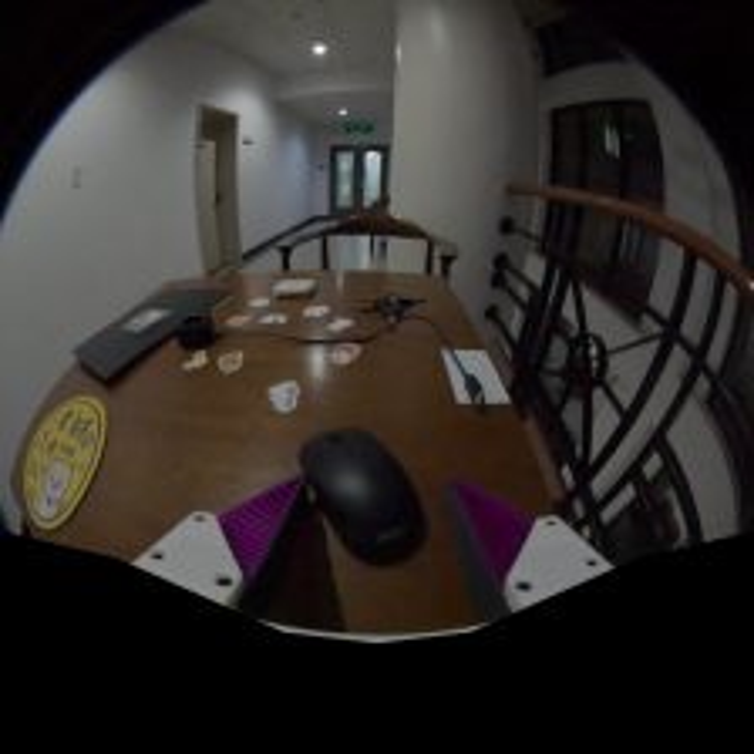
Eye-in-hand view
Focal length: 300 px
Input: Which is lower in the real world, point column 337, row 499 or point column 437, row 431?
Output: point column 437, row 431
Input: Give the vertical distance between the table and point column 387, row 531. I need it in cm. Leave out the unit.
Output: 3.0
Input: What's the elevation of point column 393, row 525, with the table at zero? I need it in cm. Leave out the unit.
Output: 3.0
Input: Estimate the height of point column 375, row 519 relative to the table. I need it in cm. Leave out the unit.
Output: 3.3
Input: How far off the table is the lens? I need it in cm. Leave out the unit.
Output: 18.7
